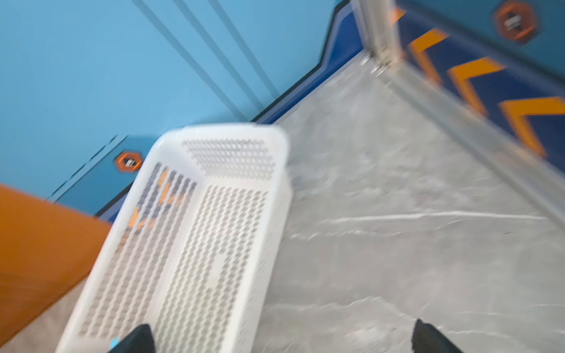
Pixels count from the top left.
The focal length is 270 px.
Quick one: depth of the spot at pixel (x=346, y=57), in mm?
506
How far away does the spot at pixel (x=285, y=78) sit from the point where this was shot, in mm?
483
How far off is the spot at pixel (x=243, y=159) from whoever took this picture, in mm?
417
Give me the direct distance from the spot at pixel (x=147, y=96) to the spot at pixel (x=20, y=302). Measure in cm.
52.3
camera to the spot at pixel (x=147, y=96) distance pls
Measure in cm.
41.1
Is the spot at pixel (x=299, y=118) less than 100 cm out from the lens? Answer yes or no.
Yes.
